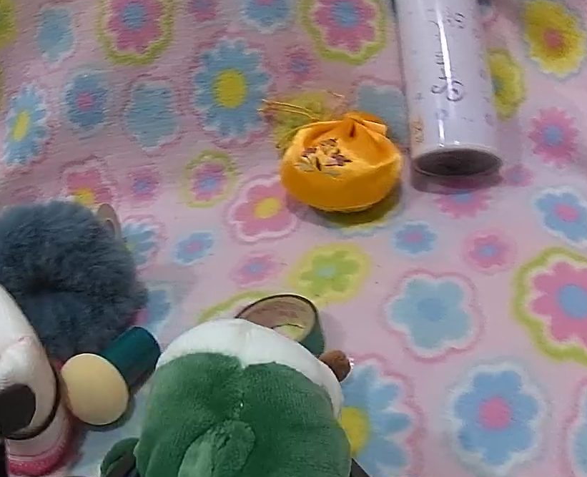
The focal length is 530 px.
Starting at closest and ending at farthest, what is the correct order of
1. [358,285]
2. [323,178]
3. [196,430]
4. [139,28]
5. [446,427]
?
[196,430] → [446,427] → [358,285] → [323,178] → [139,28]

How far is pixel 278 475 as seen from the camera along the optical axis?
10.0cm

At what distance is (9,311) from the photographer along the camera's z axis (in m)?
0.222

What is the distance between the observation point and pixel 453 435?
0.686 ft

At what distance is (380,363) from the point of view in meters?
0.250

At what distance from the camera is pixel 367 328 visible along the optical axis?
27.1 centimetres

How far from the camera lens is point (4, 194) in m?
0.427

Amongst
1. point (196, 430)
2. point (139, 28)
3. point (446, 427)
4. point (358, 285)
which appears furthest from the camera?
point (139, 28)

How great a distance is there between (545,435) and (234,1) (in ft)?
1.169

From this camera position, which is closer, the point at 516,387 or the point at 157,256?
the point at 516,387

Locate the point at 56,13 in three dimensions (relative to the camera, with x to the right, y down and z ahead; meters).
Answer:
(-0.195, -0.203, 0.400)

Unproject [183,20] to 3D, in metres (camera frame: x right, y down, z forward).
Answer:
(-0.082, -0.175, 0.393)

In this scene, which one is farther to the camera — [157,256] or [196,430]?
[157,256]

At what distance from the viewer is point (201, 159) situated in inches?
16.48

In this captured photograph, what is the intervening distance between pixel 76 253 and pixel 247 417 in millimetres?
212

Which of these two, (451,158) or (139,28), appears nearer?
(451,158)

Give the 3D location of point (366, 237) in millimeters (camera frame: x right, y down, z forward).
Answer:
(46, -2, 335)

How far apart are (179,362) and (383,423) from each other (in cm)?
13.4

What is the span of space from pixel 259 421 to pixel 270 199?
29.2cm

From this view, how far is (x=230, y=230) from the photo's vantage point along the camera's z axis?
14.60 inches

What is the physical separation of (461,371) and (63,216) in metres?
0.227

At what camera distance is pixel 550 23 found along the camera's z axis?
0.344 meters

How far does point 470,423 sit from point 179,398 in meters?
0.150
